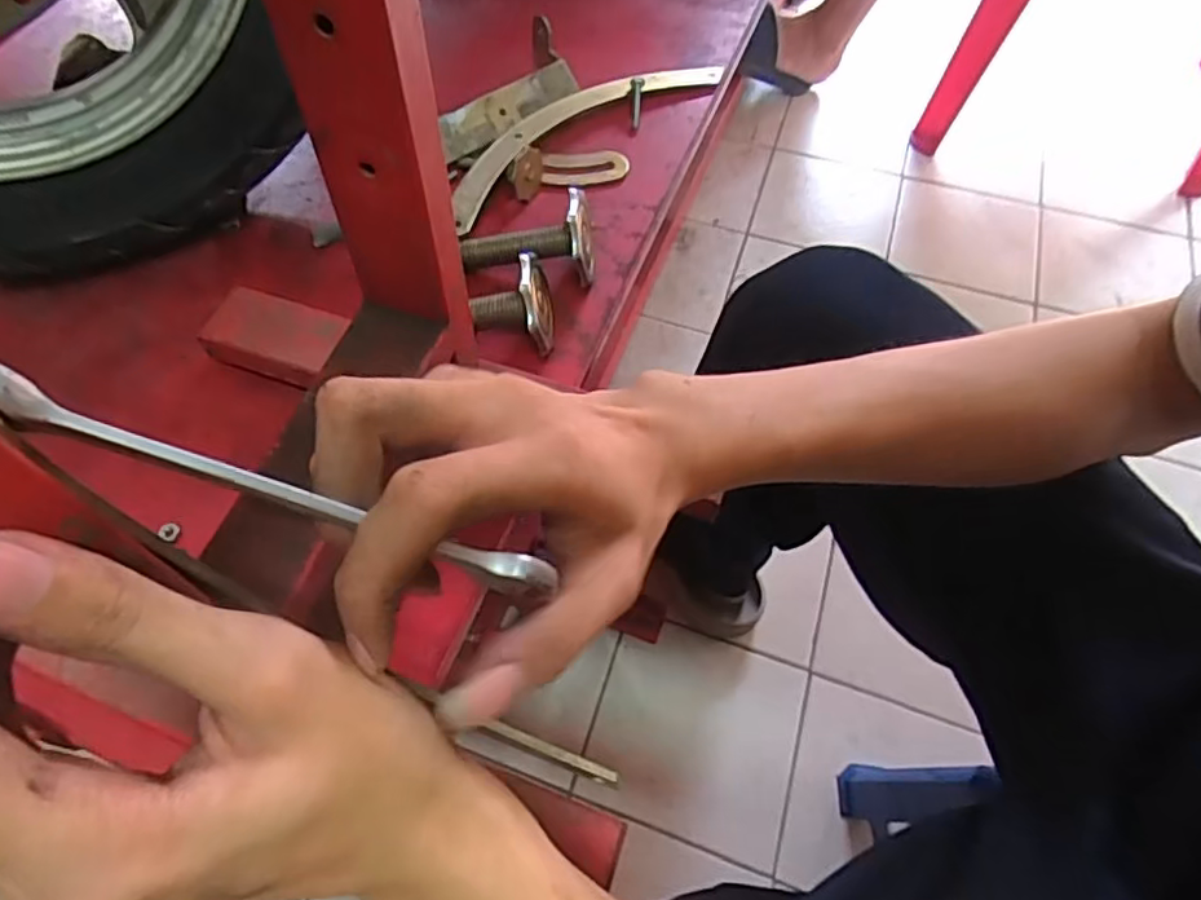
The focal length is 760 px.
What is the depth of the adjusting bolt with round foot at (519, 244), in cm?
44.9
